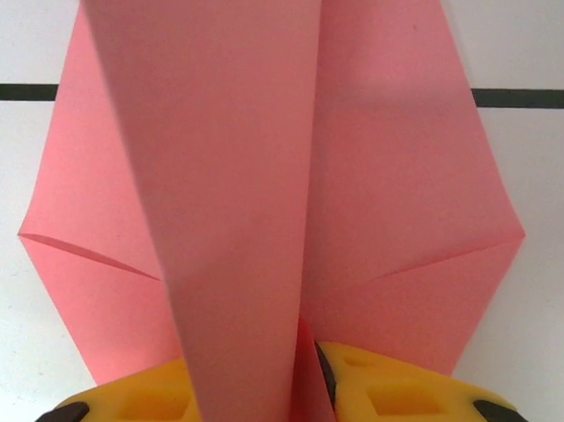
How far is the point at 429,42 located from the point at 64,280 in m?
0.098

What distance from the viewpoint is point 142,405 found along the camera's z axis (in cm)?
6.9

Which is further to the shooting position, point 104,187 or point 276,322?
point 104,187

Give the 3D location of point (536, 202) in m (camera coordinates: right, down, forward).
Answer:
(0.054, -0.002, 0.086)

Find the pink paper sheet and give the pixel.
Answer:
(250,170)

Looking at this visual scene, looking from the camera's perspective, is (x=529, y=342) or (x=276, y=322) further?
(x=529, y=342)

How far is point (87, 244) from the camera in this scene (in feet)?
0.301

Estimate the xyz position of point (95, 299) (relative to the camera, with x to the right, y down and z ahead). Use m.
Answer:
(-0.044, 0.021, 0.093)

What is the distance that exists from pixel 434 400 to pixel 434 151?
0.157 ft

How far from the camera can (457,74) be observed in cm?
8.3

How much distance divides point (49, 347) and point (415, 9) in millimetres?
114

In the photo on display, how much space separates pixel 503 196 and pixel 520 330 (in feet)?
0.098

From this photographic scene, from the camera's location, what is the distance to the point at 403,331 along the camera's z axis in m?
0.088

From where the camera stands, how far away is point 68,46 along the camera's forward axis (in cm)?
9.0

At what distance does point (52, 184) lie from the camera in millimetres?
92

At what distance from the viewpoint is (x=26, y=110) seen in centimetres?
9.2

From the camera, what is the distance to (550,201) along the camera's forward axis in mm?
85
